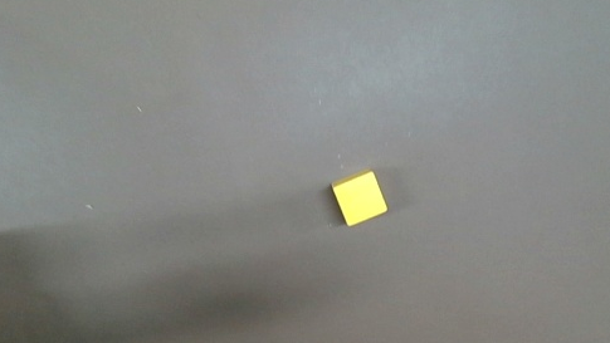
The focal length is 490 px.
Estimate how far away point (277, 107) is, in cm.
59.3
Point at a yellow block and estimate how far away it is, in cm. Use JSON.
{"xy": [357, 194], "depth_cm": 60.6}
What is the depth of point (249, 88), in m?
0.59
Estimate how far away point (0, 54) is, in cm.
56.8
